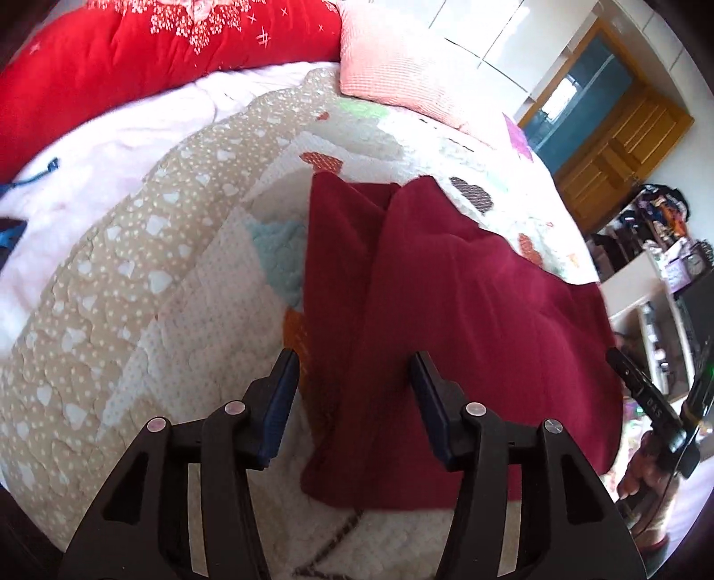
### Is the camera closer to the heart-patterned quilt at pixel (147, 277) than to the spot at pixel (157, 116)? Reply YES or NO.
YES

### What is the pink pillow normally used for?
Resting your head on

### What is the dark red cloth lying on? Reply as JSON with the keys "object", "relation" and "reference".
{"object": "dark red cloth", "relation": "on", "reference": "patterned quilt"}

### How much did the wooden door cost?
The photo can't show what the door cost.

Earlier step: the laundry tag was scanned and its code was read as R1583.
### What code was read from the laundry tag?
R1583

